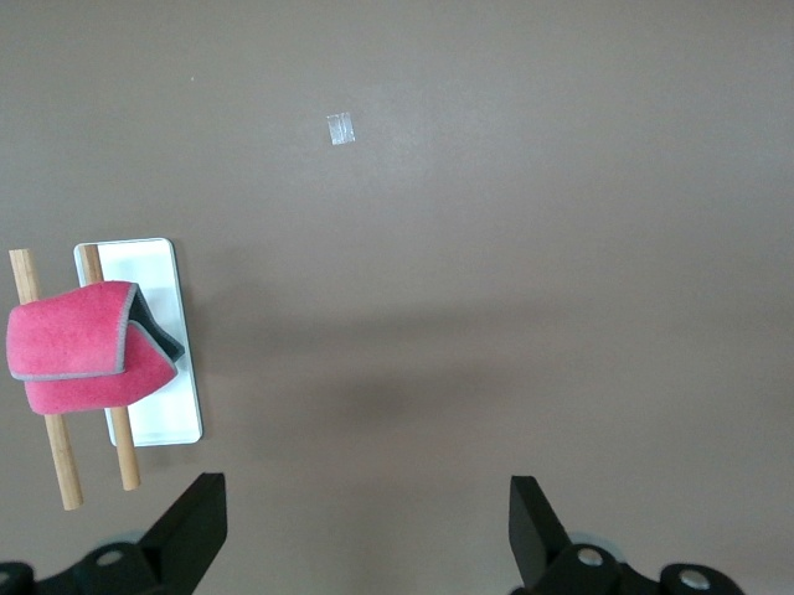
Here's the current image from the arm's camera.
Measured along the approach axis, the fingertips are short of the cloth at (82, 347) by 24.9 cm.
In this image, the cloth at (82, 347) sits on the gripper's left.
